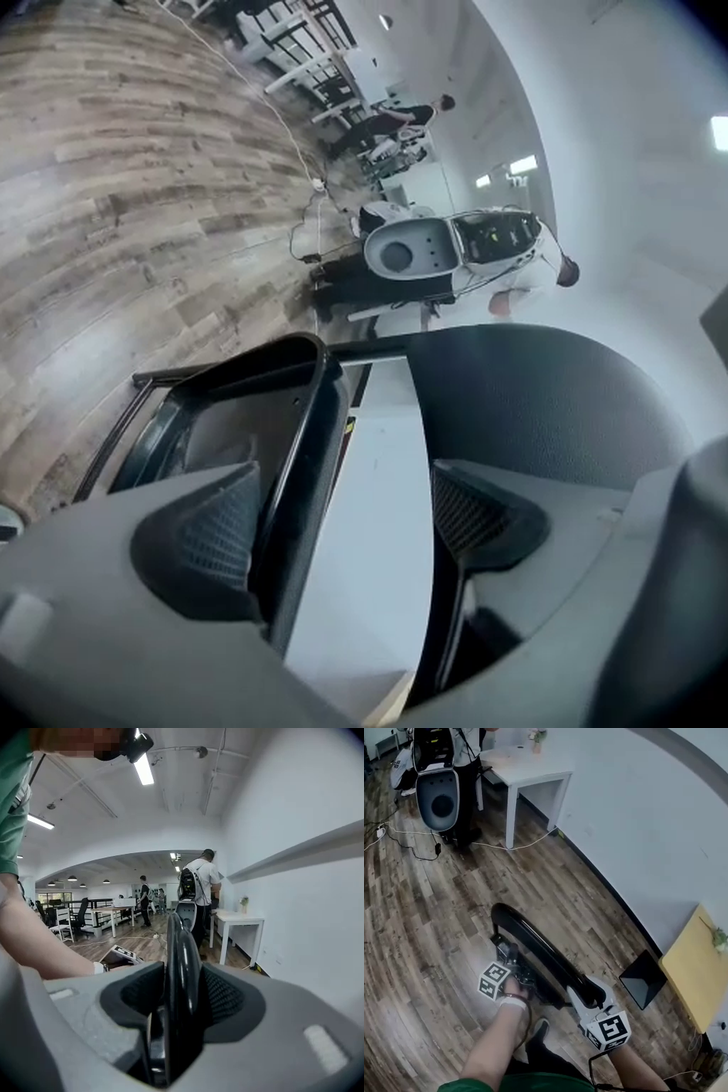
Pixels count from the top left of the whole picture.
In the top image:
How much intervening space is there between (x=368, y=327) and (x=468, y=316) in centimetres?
115.3

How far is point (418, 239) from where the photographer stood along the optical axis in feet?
3.369

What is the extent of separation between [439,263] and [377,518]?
1.409 metres

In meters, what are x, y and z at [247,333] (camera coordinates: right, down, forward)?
(-0.559, -0.148, 0.947)

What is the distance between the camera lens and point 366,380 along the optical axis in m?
2.103

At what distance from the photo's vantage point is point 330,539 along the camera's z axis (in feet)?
3.325

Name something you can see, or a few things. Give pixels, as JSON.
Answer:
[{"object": "backrest", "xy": [534, 398]}]

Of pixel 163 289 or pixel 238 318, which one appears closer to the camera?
pixel 163 289

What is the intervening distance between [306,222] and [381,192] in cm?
528.4

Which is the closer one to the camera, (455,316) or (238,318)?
(238,318)

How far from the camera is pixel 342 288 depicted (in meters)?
1.474

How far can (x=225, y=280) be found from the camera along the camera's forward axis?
0.836 m

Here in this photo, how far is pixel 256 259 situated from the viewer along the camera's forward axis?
1.033 metres

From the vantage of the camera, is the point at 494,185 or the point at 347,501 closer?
the point at 347,501

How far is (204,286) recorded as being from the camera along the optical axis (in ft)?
2.406

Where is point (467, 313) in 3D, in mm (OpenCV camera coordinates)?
(1105, -535, 2161)

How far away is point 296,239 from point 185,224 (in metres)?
0.890

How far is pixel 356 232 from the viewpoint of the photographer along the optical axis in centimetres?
275.0
